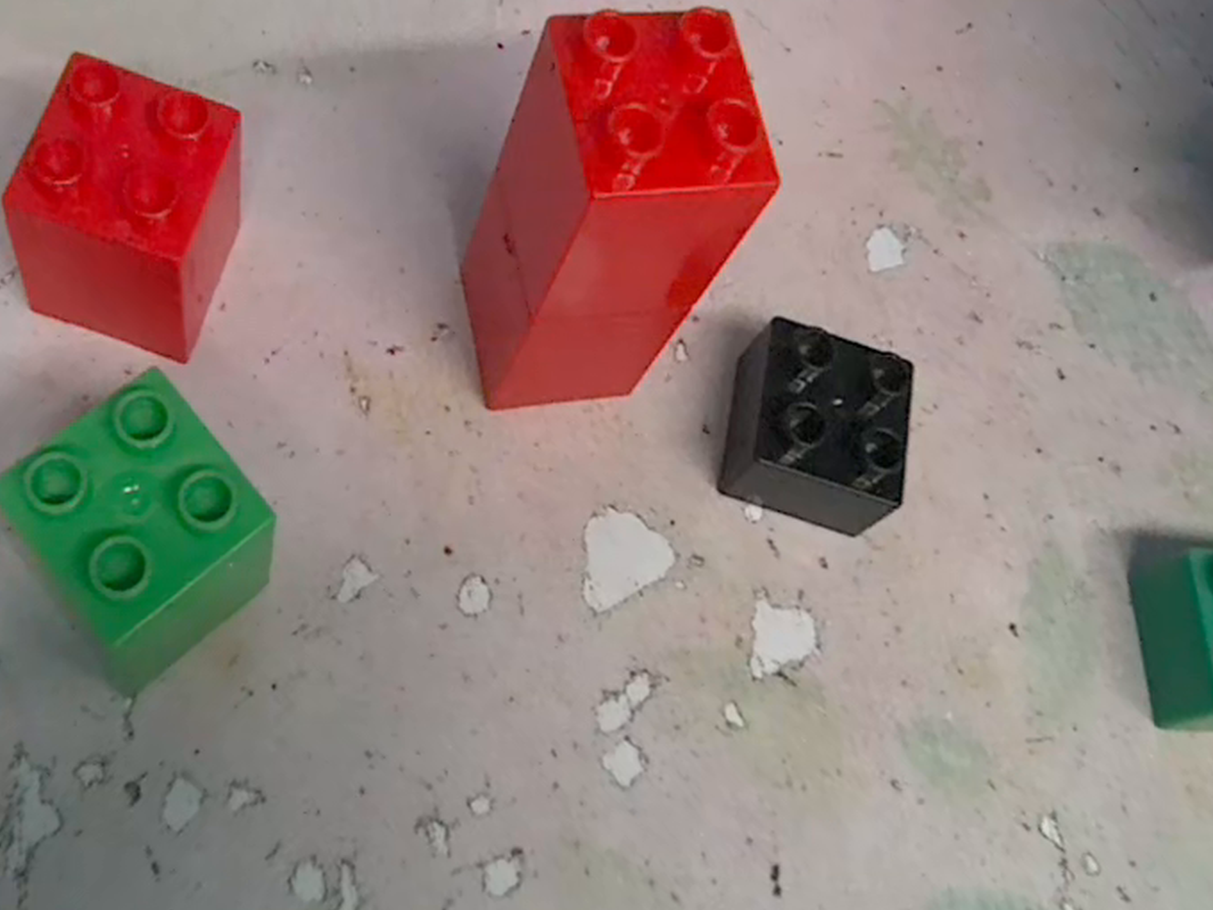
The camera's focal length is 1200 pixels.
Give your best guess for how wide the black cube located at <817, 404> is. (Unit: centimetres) I'd say 3.5 centimetres.
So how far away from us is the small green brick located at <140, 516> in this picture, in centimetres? That's 18.7 centimetres.
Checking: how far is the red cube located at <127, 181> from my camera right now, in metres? 0.203 metres, roughly.
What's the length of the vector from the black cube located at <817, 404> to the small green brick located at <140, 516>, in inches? Best guess: 5.1 inches.
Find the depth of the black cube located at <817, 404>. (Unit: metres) Maybe 0.235 metres.
